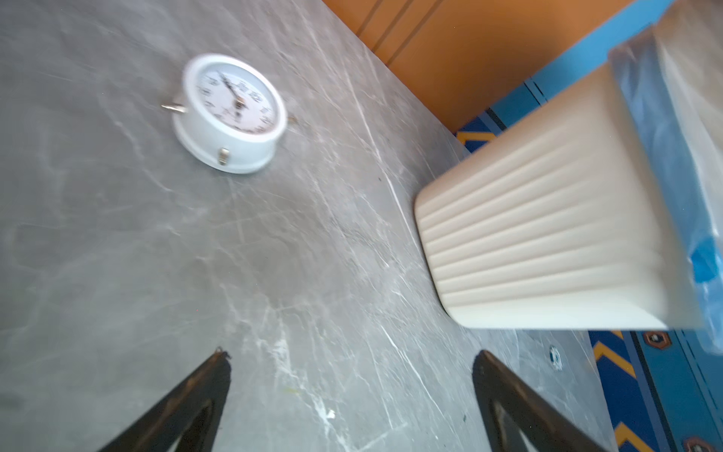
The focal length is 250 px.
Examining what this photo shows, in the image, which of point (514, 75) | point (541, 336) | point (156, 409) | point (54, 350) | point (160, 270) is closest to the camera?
point (156, 409)

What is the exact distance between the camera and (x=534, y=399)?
7.1cm

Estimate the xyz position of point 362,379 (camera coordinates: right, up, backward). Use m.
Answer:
(0.010, -0.142, -0.244)

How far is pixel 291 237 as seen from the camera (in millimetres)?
249

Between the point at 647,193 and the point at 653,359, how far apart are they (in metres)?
0.711

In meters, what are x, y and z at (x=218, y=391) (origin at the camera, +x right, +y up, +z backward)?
(-0.045, -0.053, -0.085)

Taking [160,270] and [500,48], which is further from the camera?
[500,48]

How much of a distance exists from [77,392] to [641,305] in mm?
378

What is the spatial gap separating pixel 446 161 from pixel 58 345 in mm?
522

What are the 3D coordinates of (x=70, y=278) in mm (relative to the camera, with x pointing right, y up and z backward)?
(-172, -32, -154)

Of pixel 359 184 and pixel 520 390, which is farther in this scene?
pixel 359 184

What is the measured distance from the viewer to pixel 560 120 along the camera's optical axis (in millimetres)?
223

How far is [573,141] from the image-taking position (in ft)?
0.703

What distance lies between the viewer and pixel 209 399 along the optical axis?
0.258 ft

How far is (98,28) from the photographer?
20.8 cm

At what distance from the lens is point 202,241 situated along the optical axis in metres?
0.202

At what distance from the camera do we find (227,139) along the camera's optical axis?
0.643 ft

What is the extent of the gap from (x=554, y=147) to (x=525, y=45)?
0.302 meters

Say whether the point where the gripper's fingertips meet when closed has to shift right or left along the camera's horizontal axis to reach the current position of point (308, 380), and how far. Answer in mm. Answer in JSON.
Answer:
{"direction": "left", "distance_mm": 36}

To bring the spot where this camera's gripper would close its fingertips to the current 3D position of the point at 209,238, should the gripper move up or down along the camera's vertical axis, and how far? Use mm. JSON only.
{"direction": "up", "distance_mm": 38}

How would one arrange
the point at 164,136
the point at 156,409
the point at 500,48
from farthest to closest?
the point at 500,48 → the point at 164,136 → the point at 156,409

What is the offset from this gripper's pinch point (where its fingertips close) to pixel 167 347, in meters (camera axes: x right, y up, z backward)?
(-0.123, -0.028, -0.076)

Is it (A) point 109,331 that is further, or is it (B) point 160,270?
(B) point 160,270

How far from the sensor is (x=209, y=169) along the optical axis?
8.80 inches

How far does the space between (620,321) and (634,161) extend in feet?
0.401

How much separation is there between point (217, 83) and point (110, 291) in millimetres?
165

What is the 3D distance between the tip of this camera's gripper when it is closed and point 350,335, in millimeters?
166
